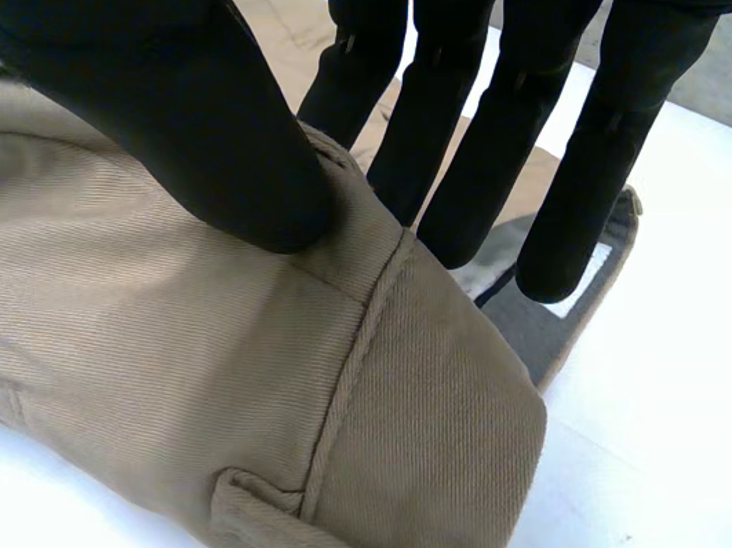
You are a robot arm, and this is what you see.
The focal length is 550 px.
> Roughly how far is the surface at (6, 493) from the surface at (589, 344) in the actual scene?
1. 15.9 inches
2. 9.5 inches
2
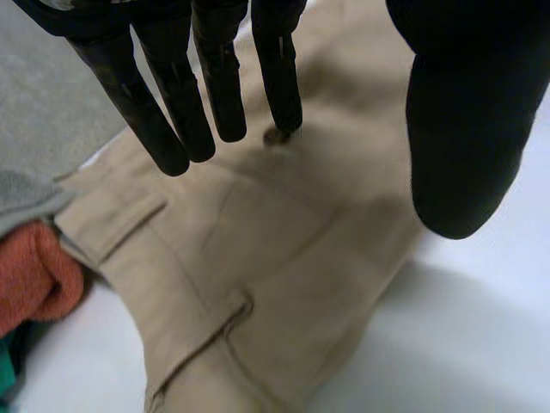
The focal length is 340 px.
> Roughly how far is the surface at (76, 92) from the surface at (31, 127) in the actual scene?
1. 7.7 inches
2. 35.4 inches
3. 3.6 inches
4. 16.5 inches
3
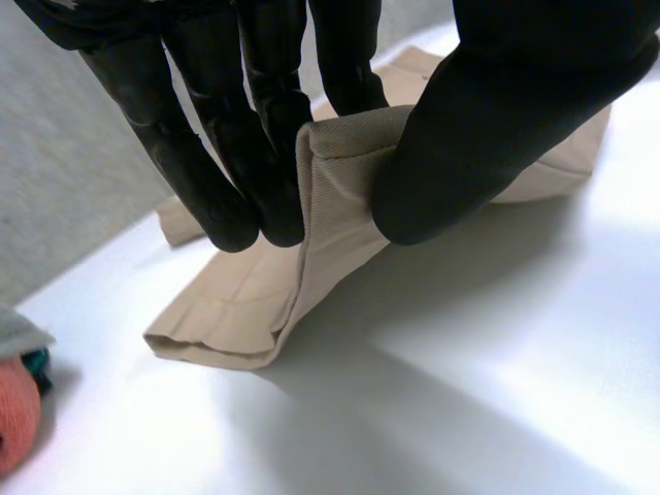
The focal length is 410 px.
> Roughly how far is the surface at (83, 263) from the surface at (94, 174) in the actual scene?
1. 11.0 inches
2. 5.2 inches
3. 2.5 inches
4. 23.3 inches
2
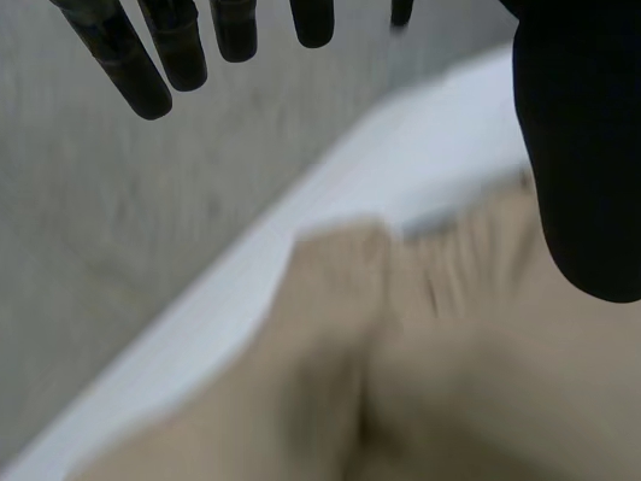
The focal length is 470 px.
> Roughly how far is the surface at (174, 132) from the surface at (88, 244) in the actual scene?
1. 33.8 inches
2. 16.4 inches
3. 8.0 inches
3
